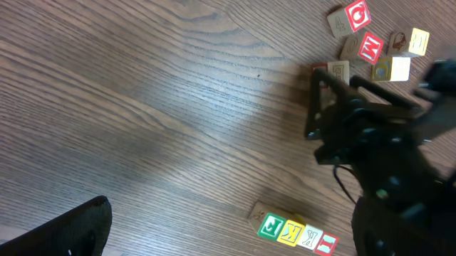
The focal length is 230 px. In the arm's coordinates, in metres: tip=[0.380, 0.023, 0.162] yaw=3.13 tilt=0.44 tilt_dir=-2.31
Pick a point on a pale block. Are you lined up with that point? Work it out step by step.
Pale block: pixel (409, 40)
Going straight down, the gripper lands at: (182, 139)
Error right in the image ~ 0.288 m
Error up in the image ~ 0.123 m
Image right, in the arm's axes = (cos(yaw), sin(yaw)) = (cos(3.13), sin(3.13)) = (-1.000, 0.012)
Image up, in the arm's axes = (-sin(yaw), cos(yaw)) = (-0.012, -1.000)
Move = error right * image right + error up * image up = 0.288 * (-1.000, 0.012) + 0.123 * (-0.012, -1.000) = (-0.289, -0.120) m
Goal = tip + move = (0.380, 0.023) + (-0.289, -0.120) = (0.091, -0.097) m
Length of the move = sqrt((-0.289)**2 + (-0.120)**2) = 0.313 m
Lined up (within 0.02 m)? 0.313 >= 0.02, so no
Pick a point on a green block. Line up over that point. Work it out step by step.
Green block: pixel (273, 224)
Going straight down, the gripper lands at: (182, 139)
Error right in the image ~ 0.100 m
Error up in the image ~ -0.101 m
Image right, in the arm's axes = (cos(yaw), sin(yaw)) = (cos(3.13), sin(3.13)) = (-1.000, 0.012)
Image up, in the arm's axes = (-sin(yaw), cos(yaw)) = (-0.012, -1.000)
Move = error right * image right + error up * image up = 0.100 * (-1.000, 0.012) + (-0.101) * (-0.012, -1.000) = (-0.099, 0.102) m
Goal = tip + move = (0.380, 0.023) + (-0.099, 0.102) = (0.281, 0.125) m
Length of the move = sqrt((-0.099)**2 + 0.102**2) = 0.142 m
Lined up before moving (within 0.02 m)? 0.142 >= 0.02, so no
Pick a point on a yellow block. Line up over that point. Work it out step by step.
Yellow block: pixel (290, 235)
Going straight down, the gripper lands at: (182, 139)
Error right in the image ~ 0.124 m
Error up in the image ~ -0.119 m
Image right, in the arm's axes = (cos(yaw), sin(yaw)) = (cos(3.13), sin(3.13)) = (-1.000, 0.012)
Image up, in the arm's axes = (-sin(yaw), cos(yaw)) = (-0.012, -1.000)
Move = error right * image right + error up * image up = 0.124 * (-1.000, 0.012) + (-0.119) * (-0.012, -1.000) = (-0.123, 0.120) m
Goal = tip + move = (0.380, 0.023) + (-0.123, 0.120) = (0.257, 0.143) m
Length of the move = sqrt((-0.123)**2 + 0.120**2) = 0.172 m
Lined up before moving (within 0.02 m)? 0.172 >= 0.02, so no
